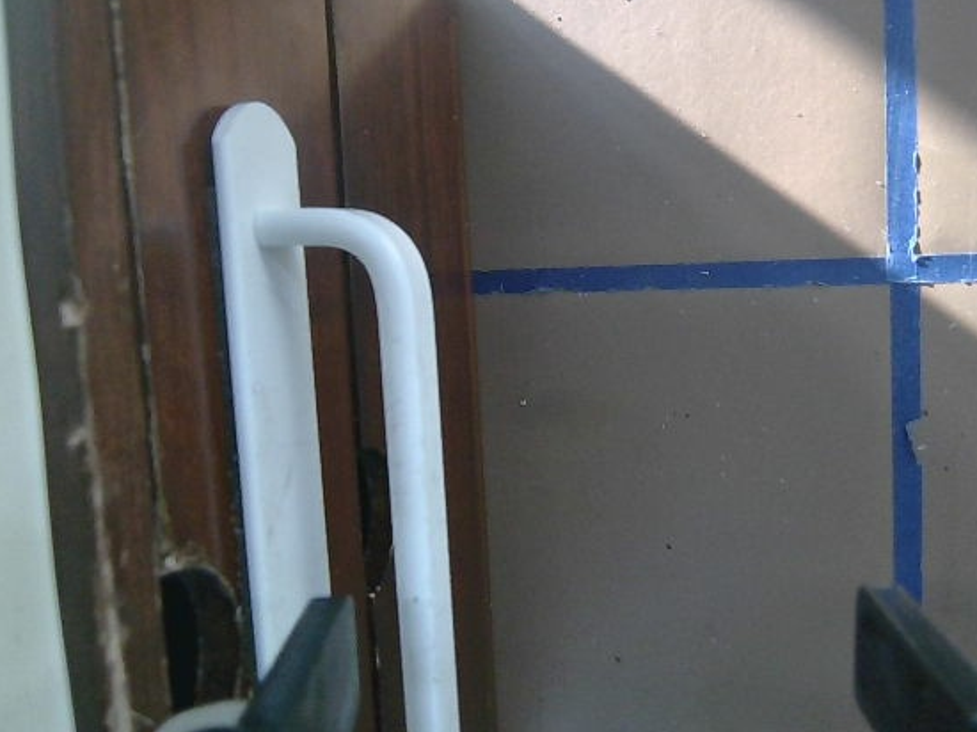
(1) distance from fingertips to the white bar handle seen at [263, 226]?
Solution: 98 millimeters
